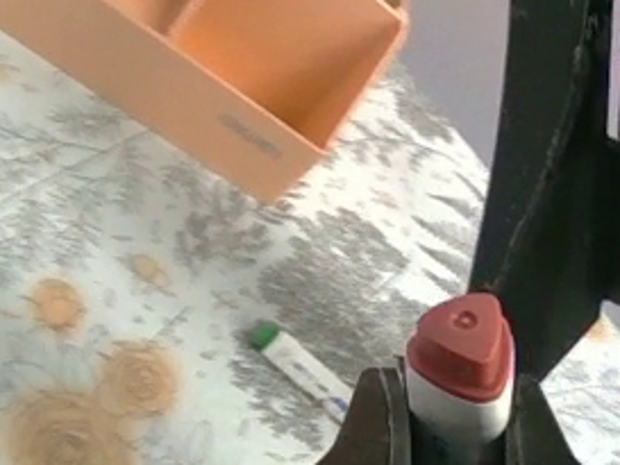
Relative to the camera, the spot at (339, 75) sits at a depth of 47.9 cm.
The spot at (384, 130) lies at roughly 57.3 cm from the camera.
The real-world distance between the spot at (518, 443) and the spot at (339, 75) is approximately 38.6 cm.
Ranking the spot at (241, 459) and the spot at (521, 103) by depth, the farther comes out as the spot at (241, 459).
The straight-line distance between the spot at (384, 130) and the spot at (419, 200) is 4.9 cm.
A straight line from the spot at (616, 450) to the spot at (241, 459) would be 25.9 cm long.
